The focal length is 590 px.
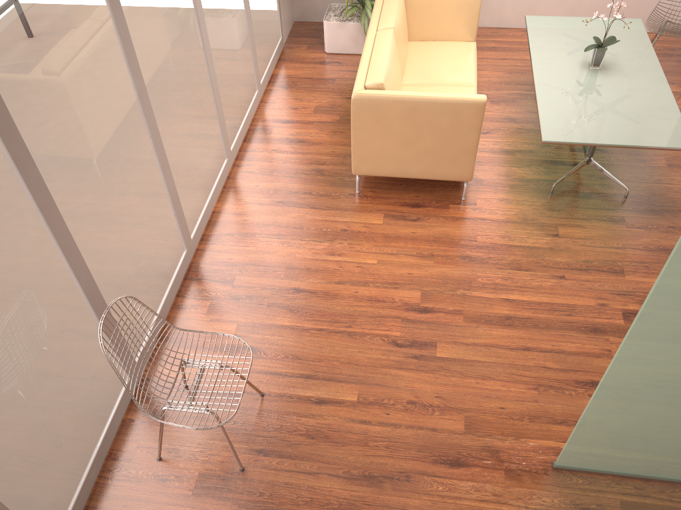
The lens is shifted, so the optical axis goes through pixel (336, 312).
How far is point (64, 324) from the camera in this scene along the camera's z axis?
257cm

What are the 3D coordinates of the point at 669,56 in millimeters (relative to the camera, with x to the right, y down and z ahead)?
(3157, -2420, 5559)

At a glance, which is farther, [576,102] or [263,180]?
[263,180]

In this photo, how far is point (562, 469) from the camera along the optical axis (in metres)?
2.91

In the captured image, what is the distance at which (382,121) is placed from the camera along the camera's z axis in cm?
390

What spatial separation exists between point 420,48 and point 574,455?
3.66 metres

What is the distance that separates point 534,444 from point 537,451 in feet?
0.14

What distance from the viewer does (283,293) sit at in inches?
148

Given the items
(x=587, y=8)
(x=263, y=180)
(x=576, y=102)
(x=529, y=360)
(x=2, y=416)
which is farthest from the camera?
(x=587, y=8)

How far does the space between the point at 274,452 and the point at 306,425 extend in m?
0.22

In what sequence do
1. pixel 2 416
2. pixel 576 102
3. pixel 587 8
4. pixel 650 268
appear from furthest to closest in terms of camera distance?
pixel 587 8, pixel 576 102, pixel 650 268, pixel 2 416

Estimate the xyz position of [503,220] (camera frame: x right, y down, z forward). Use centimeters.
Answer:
(118, -65, 414)

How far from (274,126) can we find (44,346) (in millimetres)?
3175

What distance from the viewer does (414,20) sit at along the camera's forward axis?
5.00 metres

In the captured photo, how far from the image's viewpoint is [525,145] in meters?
4.71

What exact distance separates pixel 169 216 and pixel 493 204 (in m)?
2.27

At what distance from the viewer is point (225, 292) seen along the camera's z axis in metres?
3.78

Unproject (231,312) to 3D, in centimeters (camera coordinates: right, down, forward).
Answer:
(-65, 0, 367)

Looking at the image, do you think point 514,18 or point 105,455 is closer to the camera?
point 105,455

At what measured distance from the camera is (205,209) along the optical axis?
4.15m

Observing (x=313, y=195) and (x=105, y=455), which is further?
(x=313, y=195)

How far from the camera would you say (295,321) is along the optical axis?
3.61 meters

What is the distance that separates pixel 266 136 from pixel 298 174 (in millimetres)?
610
